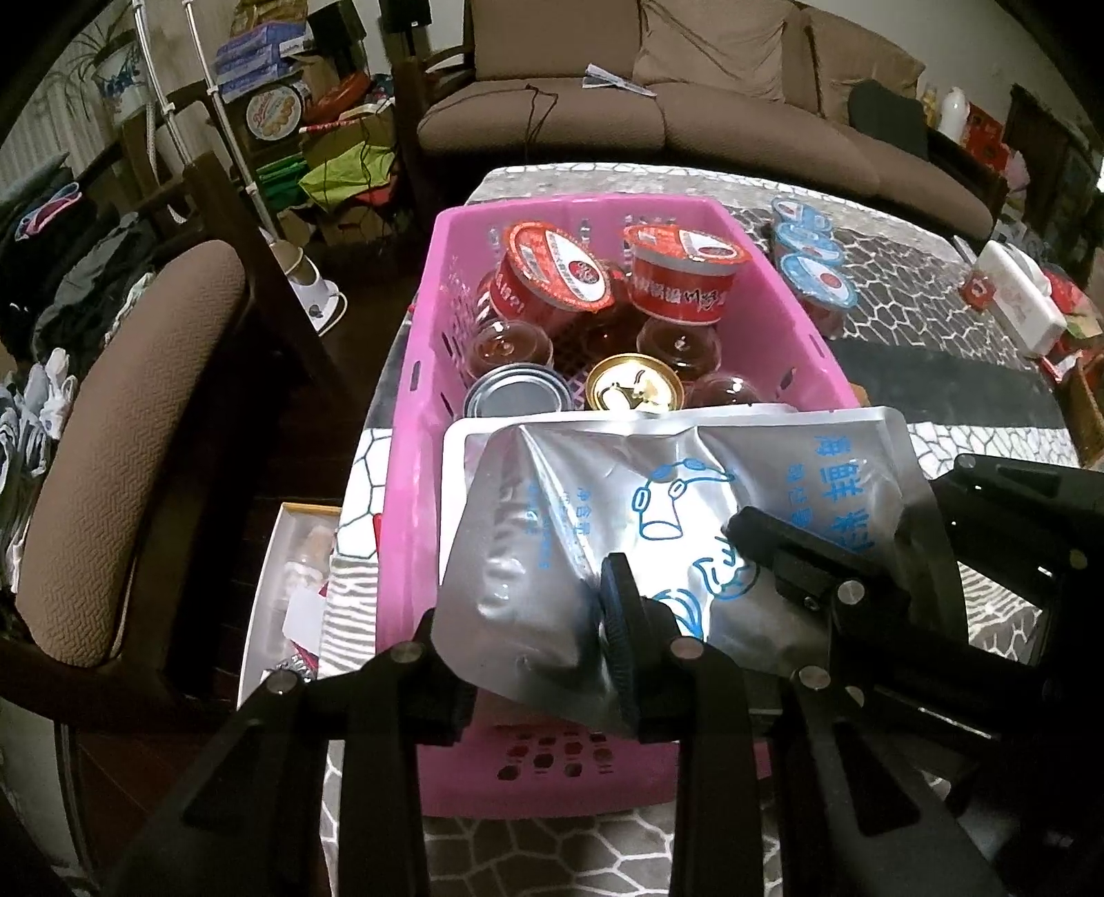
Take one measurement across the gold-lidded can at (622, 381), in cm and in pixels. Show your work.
Physical span ~ 4.7 cm
Opposite edges: (586, 380), (681, 384)
Span in the image = sqrt((681 - 586)**2 + (384 - 380)**2) = 95 px
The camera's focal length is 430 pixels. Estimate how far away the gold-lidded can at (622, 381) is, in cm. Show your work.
Distance = focal length * physical span / span in the image = 430 * 4.7 / 95 = 21.3 cm
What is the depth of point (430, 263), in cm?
21.2
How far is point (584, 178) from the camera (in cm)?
45.0
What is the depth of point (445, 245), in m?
0.223
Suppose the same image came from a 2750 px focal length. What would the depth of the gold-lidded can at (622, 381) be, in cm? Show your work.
Distance = focal length * physical span / span in the image = 2750 * 4.7 / 95 = 136.1 cm
